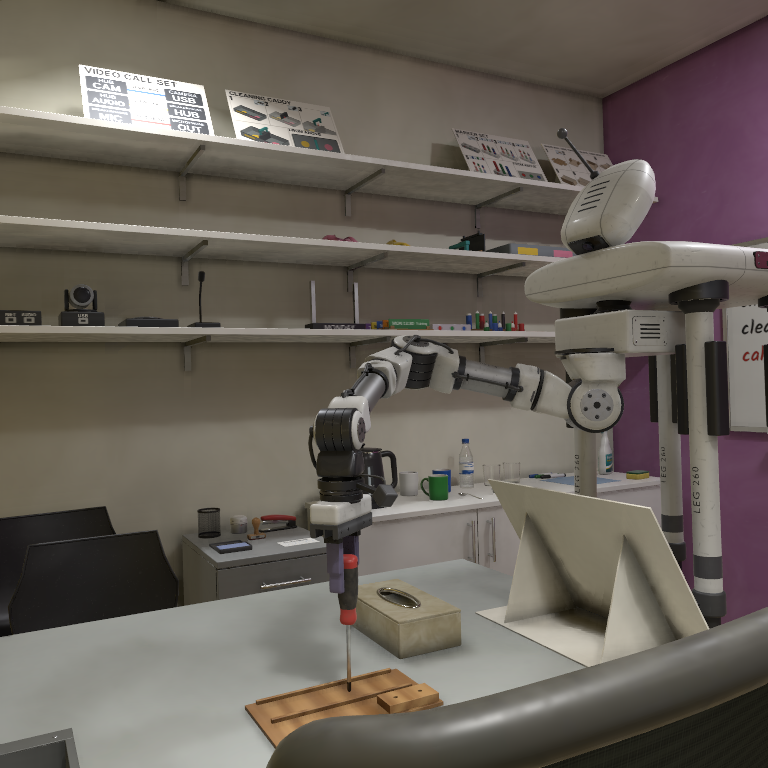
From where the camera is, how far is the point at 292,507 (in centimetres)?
285.6

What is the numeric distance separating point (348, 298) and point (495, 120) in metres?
1.180

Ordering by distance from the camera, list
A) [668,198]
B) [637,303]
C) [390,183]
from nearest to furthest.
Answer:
[637,303], [390,183], [668,198]

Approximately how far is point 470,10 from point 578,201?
1741 mm

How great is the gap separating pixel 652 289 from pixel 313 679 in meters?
0.891

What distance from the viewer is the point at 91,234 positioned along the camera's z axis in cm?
224.8

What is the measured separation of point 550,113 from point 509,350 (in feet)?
3.985

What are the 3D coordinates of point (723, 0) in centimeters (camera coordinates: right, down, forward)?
(132.2, -149.3, 276.5)

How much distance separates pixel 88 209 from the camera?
2518 mm

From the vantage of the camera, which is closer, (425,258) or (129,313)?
(129,313)

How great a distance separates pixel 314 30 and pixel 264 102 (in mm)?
471

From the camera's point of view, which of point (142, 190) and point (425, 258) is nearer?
point (142, 190)

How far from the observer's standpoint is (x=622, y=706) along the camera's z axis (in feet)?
1.022

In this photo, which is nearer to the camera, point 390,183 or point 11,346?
point 11,346

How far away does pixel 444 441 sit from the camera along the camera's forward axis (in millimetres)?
3201

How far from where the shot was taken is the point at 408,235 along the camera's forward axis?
3.132m

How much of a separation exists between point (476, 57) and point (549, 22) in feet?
1.278

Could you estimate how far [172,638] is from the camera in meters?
1.326

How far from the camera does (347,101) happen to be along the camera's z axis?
118.24 inches

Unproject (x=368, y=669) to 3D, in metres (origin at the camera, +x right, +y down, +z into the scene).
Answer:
(-0.025, 0.463, 1.152)

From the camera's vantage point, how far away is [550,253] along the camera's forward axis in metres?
3.141

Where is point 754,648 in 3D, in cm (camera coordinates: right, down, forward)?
(18.2, 13.0, 34.9)

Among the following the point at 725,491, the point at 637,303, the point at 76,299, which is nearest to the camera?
the point at 637,303
